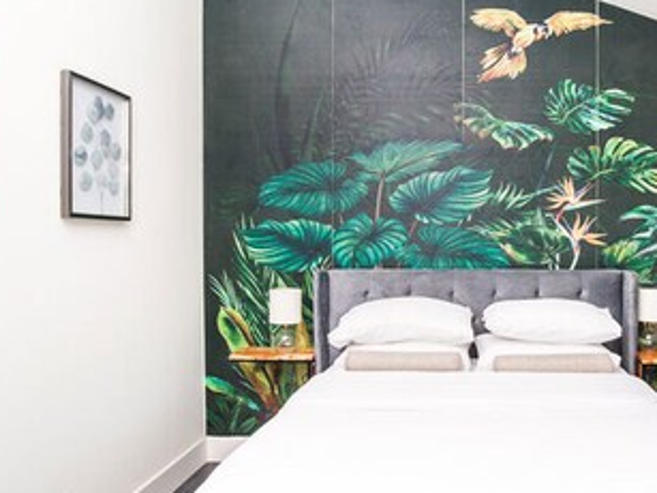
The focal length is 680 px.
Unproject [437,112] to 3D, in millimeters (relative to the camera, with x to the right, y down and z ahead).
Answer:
(596, -717, 3641)

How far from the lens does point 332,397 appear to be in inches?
103

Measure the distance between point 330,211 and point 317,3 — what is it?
3.66 feet

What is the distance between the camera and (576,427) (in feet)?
6.80

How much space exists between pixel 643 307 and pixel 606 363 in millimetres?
588

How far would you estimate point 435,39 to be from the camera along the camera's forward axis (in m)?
3.65

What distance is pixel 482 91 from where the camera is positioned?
3600 mm

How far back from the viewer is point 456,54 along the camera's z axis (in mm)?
3623

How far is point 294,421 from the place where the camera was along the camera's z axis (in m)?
2.32

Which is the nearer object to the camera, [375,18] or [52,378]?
[52,378]

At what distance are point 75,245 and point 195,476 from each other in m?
1.56

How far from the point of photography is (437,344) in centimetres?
317

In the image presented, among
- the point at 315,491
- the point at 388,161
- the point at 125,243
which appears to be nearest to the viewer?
the point at 315,491

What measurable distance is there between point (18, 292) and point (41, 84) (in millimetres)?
701

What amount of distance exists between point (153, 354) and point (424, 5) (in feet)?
7.34

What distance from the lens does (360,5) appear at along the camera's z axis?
3727mm

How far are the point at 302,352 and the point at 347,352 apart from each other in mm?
435

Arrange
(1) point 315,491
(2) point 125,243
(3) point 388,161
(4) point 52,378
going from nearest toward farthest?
(1) point 315,491
(4) point 52,378
(2) point 125,243
(3) point 388,161

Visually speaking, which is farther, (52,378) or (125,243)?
(125,243)

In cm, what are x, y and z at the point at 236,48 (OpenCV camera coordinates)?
(-47, -106, 387)

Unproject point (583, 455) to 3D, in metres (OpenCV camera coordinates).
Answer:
(0.71, 0.59, 1.81)

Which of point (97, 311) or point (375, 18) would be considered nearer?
point (97, 311)

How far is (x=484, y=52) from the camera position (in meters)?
3.59
